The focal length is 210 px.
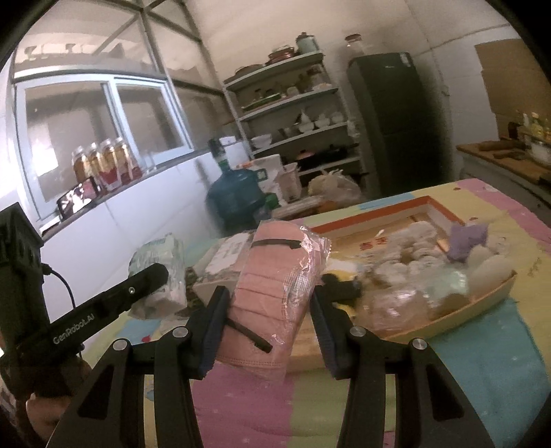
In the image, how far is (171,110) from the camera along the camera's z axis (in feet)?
3.436

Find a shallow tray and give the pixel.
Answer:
[482, 303]

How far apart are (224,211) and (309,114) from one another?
1.460 meters

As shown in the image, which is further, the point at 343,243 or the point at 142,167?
the point at 142,167

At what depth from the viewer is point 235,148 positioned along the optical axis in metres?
1.641

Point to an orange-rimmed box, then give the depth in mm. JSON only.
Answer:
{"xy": [437, 207], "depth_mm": 263}

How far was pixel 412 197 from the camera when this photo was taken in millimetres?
377

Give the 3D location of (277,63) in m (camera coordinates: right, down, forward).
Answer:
(0.058, -1.543, 1.441)

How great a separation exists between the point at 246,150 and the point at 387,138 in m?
1.264

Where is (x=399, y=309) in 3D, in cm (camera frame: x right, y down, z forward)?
(11.1, 6.3, 15.1)

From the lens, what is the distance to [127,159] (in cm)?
58.8

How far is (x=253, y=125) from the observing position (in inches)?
79.52

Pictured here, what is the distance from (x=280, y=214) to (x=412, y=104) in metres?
1.513

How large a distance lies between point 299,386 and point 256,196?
38.72 inches

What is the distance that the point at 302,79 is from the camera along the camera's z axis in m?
1.721

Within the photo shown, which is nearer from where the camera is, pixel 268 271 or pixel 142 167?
pixel 268 271

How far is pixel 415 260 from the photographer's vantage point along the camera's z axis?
0.664 ft

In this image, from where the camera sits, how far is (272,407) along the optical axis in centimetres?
14.7

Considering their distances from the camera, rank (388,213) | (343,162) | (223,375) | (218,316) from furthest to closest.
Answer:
(343,162) > (388,213) > (223,375) > (218,316)
